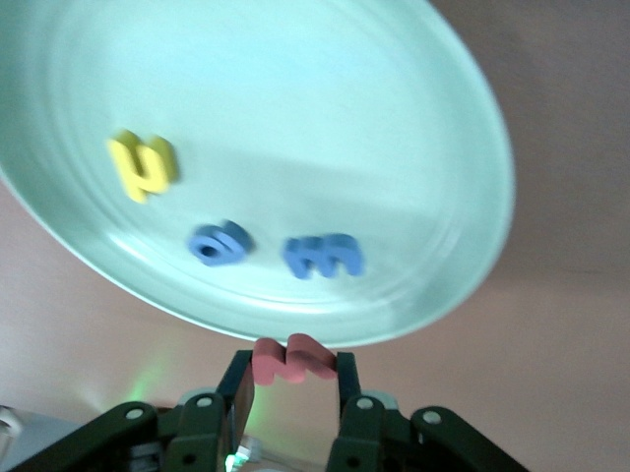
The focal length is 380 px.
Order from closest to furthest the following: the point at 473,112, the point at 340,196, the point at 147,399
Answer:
the point at 473,112
the point at 340,196
the point at 147,399

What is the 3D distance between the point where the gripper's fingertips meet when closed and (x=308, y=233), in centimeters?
6.8

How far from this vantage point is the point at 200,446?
9.3 cm

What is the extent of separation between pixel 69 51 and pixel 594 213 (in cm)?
20.6

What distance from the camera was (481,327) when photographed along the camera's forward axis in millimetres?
224

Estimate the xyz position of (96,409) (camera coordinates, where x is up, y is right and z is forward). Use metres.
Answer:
(-0.246, -0.321, 0.549)

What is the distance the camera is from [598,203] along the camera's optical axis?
0.147 metres

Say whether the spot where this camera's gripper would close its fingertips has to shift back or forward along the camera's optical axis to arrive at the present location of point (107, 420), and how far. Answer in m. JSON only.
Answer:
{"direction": "back", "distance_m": 0.055}

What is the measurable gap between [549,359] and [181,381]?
1.080ft

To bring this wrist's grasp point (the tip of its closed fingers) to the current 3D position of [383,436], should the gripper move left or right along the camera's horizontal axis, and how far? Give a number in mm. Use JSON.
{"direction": "right", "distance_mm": 28}

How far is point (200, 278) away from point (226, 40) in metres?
0.137

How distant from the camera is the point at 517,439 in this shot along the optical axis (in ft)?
1.130

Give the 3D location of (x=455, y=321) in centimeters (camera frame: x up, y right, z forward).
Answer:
(-4.7, 8.0, 22.3)

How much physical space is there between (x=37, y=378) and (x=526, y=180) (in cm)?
58.3

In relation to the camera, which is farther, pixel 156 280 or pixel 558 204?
pixel 156 280

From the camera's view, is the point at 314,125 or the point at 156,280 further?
the point at 156,280

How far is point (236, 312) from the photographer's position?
225 millimetres

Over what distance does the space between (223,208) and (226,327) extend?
79 mm

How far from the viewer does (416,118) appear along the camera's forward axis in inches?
5.04

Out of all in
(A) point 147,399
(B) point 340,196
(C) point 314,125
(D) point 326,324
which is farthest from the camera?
(A) point 147,399

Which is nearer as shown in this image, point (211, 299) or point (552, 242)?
point (552, 242)

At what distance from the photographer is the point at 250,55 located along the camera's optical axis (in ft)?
0.409

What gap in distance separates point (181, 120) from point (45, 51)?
0.049 meters

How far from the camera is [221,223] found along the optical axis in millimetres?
186

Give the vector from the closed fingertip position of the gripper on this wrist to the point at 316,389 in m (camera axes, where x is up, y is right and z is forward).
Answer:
(-0.073, 0.009, 0.179)

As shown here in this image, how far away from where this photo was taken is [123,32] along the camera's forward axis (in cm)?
12.6

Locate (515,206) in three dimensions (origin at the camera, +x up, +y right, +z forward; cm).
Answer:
(1.4, 8.0, 15.5)
